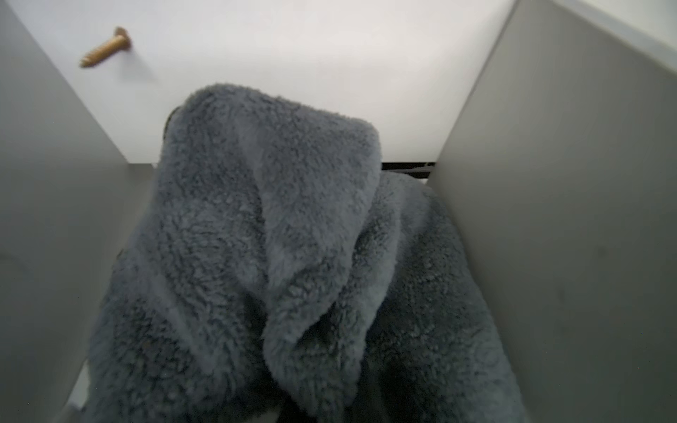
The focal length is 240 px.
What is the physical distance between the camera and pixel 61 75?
0.280 ft

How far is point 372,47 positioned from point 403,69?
0.61 inches

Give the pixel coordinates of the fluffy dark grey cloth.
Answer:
(271,226)

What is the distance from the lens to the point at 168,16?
3.22 inches

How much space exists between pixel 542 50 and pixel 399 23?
0.046 m

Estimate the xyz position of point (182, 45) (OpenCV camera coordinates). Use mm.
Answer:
(-56, -56, 88)

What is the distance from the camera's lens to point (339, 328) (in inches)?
2.85

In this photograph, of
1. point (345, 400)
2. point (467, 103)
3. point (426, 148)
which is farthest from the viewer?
point (426, 148)

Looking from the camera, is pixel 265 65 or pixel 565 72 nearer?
pixel 565 72

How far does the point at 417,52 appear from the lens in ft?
0.303

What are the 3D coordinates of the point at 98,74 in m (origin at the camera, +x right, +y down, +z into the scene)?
(-0.089, -0.047, 0.090)

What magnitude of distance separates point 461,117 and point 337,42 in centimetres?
6.3

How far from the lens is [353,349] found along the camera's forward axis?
7.0 centimetres

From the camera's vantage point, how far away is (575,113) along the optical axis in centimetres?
6.5

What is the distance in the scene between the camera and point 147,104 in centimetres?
10.1

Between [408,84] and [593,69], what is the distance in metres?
0.056

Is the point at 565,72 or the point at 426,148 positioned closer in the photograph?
the point at 565,72

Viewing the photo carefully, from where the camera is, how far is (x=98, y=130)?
9.8cm
